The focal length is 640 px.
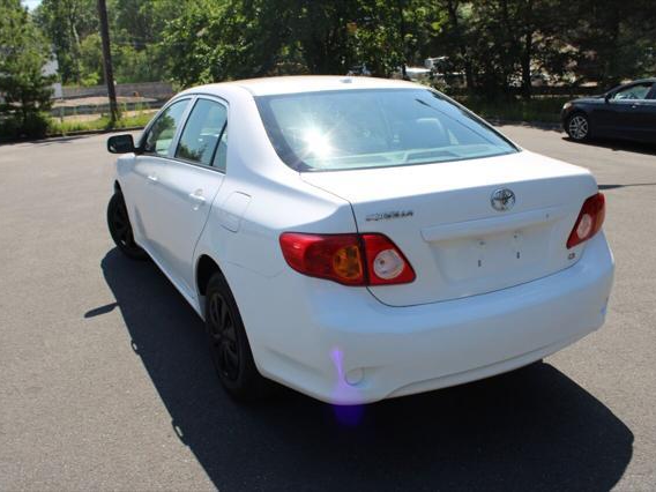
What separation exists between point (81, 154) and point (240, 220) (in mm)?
15791

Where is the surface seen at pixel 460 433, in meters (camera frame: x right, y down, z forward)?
(0.65, 0.92, 3.14)

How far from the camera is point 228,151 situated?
3.50 m

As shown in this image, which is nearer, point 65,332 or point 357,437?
point 357,437

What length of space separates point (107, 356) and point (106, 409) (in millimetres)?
751

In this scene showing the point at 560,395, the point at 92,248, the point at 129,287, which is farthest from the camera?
the point at 92,248

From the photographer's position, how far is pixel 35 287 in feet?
19.0

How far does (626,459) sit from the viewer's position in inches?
113

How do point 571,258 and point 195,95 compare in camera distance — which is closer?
point 571,258

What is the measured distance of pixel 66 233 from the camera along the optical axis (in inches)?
306

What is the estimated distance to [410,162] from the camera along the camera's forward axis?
124 inches

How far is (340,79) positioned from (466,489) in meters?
2.55

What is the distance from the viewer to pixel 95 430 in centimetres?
333

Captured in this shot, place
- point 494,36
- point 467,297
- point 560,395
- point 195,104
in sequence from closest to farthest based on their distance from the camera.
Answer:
point 467,297 < point 560,395 < point 195,104 < point 494,36

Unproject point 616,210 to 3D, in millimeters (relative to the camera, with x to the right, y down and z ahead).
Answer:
(3497, -428, 7741)

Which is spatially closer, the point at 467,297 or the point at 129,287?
the point at 467,297

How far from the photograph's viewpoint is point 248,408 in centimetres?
347

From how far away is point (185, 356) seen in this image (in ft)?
13.7

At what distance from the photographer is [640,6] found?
22.9 metres

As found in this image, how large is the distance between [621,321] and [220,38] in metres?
27.3

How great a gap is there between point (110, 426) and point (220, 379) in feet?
2.02

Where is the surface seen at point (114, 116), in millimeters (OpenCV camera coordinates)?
(-8798, -5367, 26677)

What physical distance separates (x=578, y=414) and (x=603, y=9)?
2347 cm
